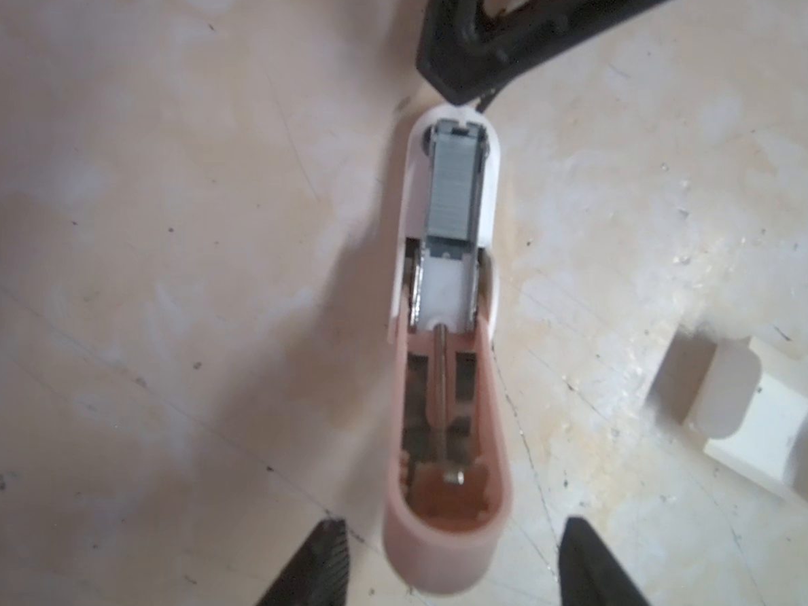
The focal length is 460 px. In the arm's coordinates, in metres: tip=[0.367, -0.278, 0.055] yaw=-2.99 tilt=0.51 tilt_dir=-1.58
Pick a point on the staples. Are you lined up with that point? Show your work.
Staples: pixel (453, 191)
Spot straight below the gripper: (434, 469)
Gap right in the picture ≈ 0.006 m
Gap up in the picture ≈ 0.077 m
Picture right, in the arm's axes = (cos(yaw), sin(yaw)) = (cos(-2.99), sin(-2.99)) = (-0.989, -0.151)
Picture up, in the arm's axes = (-sin(yaw), cos(yaw)) = (0.151, -0.989)
Move = gap right × picture right + gap up × picture up = 0.006 × (-0.989, -0.151) + 0.077 × (0.151, -0.989) = (0.006, -0.077) m
Goal = tip + move = (0.367, -0.278) + (0.006, -0.077) = (0.373, -0.355) m
Distance to move = √(0.006² + (-0.077)²) = 0.077 m
Lined up (within 0.02 m)? 0.077 ≥ 0.02, so no
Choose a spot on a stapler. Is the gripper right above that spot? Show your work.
Stapler: pixel (446, 300)
Spot straight below the gripper: (434, 469)
Gap right in the picture ≈ 0.003 m
Gap up in the picture ≈ 0.048 m
Picture right, in the arm's axes = (cos(yaw), sin(yaw)) = (cos(-2.99), sin(-2.99)) = (-0.989, -0.151)
Picture up, in the arm's axes = (-sin(yaw), cos(yaw)) = (0.151, -0.989)
Move = gap right × picture right + gap up × picture up = 0.003 × (-0.989, -0.151) + 0.048 × (0.151, -0.989) = (0.004, -0.048) m
Goal = tip + move = (0.367, -0.278) + (0.004, -0.048) = (0.371, -0.326) m
Distance to move = √(0.004² + (-0.048)²) = 0.048 m
Lined up (within 0.02 m)? 0.048 ≥ 0.02, so no
